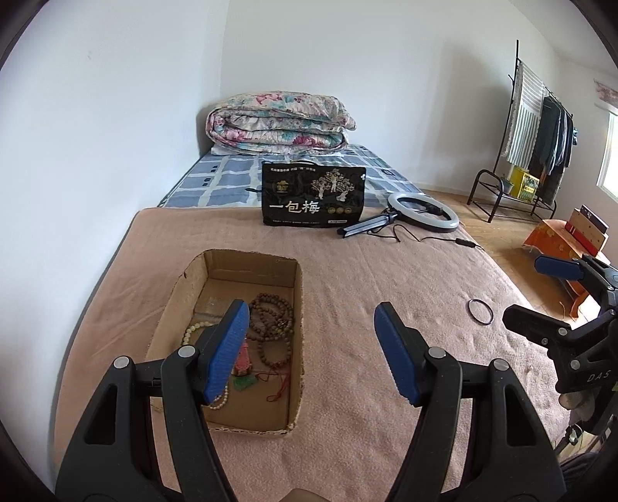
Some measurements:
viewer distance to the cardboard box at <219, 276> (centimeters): 38.8
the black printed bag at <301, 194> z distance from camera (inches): 20.8
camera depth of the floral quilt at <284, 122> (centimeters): 105.6
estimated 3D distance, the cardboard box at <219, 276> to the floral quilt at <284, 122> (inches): 36.6
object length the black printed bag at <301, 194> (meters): 0.234
